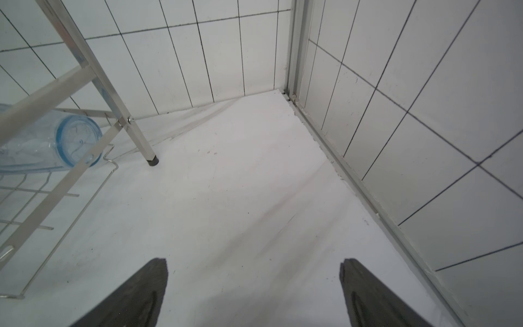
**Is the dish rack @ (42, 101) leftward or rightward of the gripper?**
left

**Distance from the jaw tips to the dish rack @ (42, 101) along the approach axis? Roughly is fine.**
9 centimetres

